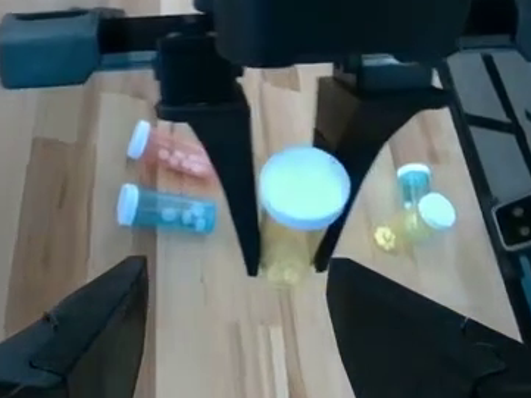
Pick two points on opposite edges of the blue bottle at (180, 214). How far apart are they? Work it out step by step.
Real span ≈ 6.7 cm
Edges: (118, 202), (215, 221)
Apparent span = √((215 − 118)² + (221 − 202)²) = 99 px
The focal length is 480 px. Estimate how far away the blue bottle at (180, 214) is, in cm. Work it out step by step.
Distance from the camera = focal length × real span ÷ apparent span = 480 × 6.7 ÷ 99 = 32.5 cm
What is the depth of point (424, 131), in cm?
46.7
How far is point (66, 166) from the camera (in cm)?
31.6
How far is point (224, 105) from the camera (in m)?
0.148
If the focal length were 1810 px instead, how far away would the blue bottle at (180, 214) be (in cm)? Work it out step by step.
Distance from the camera = focal length × real span ÷ apparent span = 1810 × 6.7 ÷ 99 = 122.5 cm
